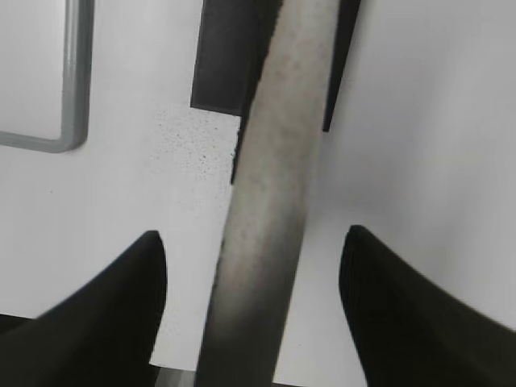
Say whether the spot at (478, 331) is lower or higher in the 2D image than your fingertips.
lower

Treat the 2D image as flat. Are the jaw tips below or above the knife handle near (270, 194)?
below

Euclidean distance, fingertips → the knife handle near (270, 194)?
4.6 cm

